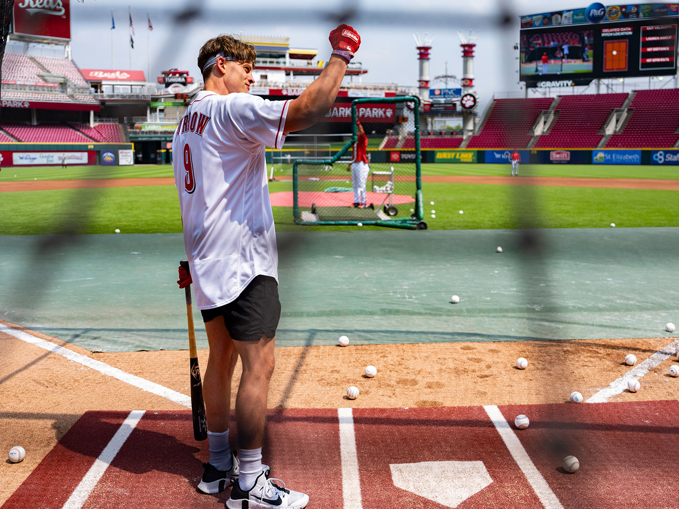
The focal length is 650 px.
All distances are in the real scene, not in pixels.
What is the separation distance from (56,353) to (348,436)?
2541 millimetres

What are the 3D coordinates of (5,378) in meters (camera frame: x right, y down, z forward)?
(-2.15, 0.80, 4.31)

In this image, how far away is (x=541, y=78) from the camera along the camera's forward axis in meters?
35.1

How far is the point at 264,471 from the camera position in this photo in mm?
2750

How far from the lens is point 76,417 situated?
368 centimetres

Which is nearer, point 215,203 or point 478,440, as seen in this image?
point 215,203

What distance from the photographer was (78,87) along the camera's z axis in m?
24.6

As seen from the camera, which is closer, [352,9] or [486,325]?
[352,9]

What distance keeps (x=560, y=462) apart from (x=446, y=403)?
2.83ft

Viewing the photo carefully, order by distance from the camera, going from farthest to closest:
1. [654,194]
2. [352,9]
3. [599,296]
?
1. [654,194]
2. [599,296]
3. [352,9]

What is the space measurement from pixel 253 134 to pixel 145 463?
1698 mm

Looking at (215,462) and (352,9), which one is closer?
(352,9)

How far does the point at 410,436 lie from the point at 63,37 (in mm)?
2685

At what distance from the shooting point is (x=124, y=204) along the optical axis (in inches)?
679

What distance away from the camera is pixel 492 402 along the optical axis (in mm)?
3735

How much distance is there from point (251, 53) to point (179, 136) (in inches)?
18.1

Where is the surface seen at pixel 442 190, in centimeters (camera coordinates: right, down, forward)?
(344, -213, 2156)

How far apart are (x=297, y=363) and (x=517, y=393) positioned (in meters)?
1.51

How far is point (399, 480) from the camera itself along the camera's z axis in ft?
9.47

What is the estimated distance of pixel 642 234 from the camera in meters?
10.8

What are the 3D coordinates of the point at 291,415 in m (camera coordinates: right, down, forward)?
(-0.27, 0.89, 3.64)

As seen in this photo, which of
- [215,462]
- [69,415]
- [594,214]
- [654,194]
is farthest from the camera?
[654,194]

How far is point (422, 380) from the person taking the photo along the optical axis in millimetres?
4128
